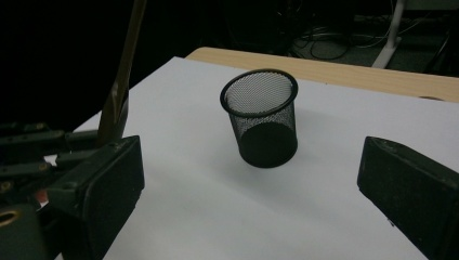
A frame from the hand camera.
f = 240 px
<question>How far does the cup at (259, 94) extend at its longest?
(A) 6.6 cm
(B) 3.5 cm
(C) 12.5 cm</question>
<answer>(C)</answer>
